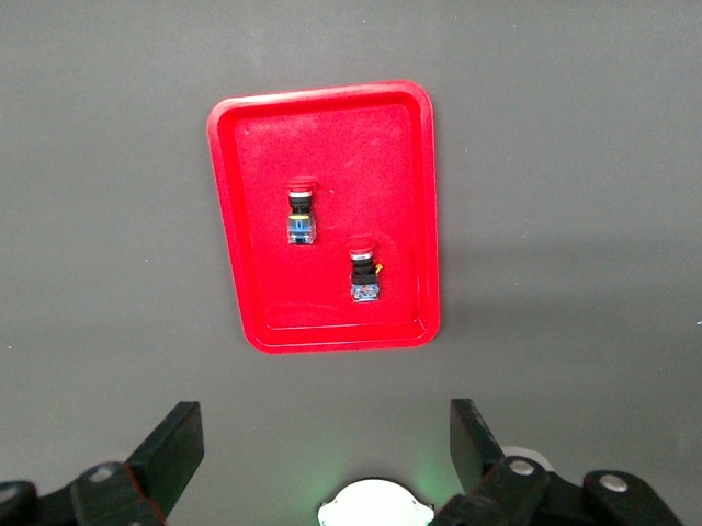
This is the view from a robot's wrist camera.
From where the picture was taken, point x=113, y=135 is about 53.5 centimeters away.
The estimated depth of point x=341, y=510 from the camera is 65.9 centimeters.
As far as I can tell, point x=22, y=129 is 54.0 centimeters from the camera.
Point x=77, y=503 appears at a camera distance of 9.6 centimeters.
Looking through the camera, point x=546, y=446 is about 63.9 centimeters away.
In this image, the depth of point x=245, y=212 is roughly 55.1 centimeters.
From the lens, point x=57, y=277 is about 60.2 centimeters away.
